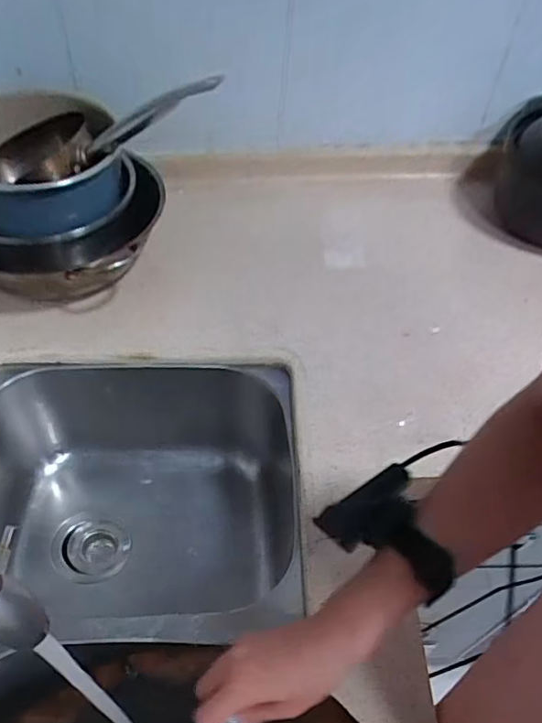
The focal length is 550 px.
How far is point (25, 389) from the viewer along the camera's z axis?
2.364ft

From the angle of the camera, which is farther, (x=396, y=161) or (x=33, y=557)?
(x=396, y=161)

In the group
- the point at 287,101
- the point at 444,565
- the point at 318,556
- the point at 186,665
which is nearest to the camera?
the point at 444,565

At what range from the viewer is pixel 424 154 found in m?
1.140

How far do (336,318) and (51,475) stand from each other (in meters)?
0.463

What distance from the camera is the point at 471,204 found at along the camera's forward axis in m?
1.040

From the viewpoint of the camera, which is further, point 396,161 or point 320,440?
point 396,161

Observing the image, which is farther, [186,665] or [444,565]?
[186,665]

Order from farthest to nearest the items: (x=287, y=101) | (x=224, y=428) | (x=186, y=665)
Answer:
1. (x=287, y=101)
2. (x=224, y=428)
3. (x=186, y=665)

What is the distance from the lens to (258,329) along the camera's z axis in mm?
790

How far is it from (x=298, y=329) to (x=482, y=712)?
1.771 feet

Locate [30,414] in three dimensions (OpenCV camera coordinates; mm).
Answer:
(-332, 80, 739)

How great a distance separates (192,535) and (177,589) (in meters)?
0.088

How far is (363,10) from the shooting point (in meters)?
1.081

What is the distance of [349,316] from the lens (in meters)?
0.847

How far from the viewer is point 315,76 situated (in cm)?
119.1

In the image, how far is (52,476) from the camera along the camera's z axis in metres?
0.775

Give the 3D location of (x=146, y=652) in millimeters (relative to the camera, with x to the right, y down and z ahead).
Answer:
(-117, 275, 458)

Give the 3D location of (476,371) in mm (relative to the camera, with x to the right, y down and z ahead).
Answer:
(249, 33, 759)

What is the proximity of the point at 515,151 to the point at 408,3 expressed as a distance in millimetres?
277

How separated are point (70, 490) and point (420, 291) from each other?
0.589m

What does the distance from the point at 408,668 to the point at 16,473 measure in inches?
23.17

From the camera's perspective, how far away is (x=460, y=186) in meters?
1.091
